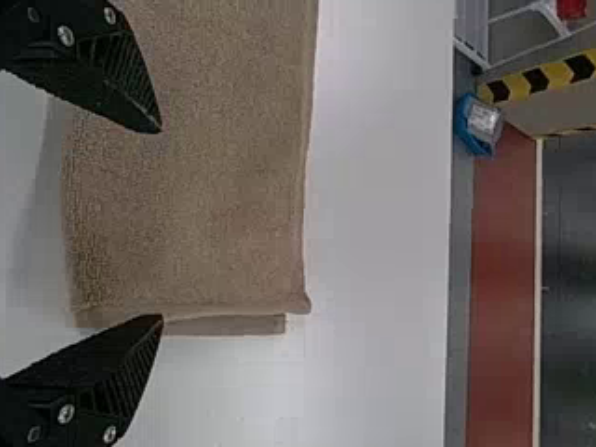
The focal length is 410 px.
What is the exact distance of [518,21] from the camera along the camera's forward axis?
6.570 ft

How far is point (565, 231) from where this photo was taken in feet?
9.68

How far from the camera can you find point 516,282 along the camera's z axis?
7.888 ft

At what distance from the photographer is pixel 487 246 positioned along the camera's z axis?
2200 mm

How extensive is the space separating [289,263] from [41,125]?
18.0 cm

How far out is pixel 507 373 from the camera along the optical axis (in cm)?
229.6

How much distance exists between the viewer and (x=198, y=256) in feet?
0.88

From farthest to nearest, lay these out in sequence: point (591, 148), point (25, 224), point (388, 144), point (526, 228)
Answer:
point (591, 148) > point (526, 228) > point (388, 144) > point (25, 224)

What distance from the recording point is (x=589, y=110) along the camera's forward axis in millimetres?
2111

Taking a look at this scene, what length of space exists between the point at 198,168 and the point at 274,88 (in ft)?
0.31

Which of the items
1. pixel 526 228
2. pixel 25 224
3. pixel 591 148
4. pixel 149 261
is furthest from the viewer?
pixel 591 148

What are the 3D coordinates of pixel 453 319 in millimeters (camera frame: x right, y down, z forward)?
(776, 478, 1978)

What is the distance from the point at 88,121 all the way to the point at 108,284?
9.3 centimetres

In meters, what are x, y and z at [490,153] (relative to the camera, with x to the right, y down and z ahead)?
(1.003, -0.364, 2.049)

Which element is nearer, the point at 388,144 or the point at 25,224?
the point at 25,224

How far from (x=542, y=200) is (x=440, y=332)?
109.12 inches

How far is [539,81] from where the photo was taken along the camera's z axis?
1.92 metres

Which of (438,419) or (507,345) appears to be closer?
(438,419)

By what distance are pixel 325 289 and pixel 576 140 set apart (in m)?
3.72

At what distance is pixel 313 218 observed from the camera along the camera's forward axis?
33.7 centimetres

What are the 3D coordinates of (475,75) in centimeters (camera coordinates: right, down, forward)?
(96.7, -80.6, 214.0)

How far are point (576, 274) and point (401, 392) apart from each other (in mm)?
3399

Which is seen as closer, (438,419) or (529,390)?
(438,419)
